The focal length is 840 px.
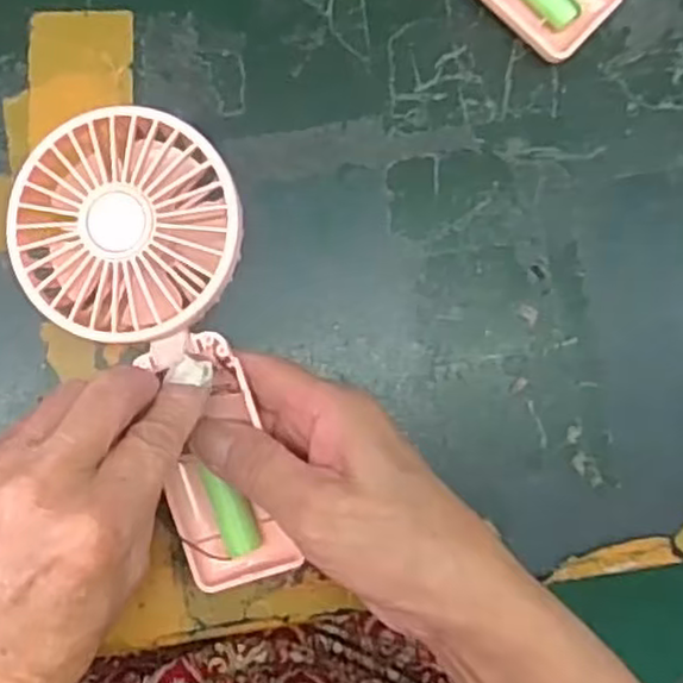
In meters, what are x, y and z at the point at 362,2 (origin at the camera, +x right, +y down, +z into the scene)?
(0.008, -0.150, 0.372)

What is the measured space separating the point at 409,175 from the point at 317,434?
132 millimetres

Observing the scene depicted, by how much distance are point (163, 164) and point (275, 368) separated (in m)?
0.087

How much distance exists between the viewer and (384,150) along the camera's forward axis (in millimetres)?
368

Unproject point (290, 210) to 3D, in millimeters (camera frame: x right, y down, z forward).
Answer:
(-23, -57, 360)

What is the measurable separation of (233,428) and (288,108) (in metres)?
0.146

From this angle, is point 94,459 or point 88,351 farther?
point 88,351

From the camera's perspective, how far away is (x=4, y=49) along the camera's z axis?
341 mm

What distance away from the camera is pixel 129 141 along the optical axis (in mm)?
299

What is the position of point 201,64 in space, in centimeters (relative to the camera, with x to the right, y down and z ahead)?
(-6.2, -12.1, 35.7)

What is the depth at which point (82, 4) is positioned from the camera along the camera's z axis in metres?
0.350

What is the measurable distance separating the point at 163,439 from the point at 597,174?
0.227m

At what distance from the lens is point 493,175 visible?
0.376m

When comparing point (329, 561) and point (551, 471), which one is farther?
point (551, 471)

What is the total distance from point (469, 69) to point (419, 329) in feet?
0.385

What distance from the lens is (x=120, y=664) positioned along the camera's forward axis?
1.305ft

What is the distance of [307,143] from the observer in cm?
36.2

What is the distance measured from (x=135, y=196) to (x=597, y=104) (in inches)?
8.38

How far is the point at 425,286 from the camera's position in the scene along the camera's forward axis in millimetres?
366

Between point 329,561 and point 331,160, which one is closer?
point 329,561

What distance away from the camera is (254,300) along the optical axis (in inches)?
14.05
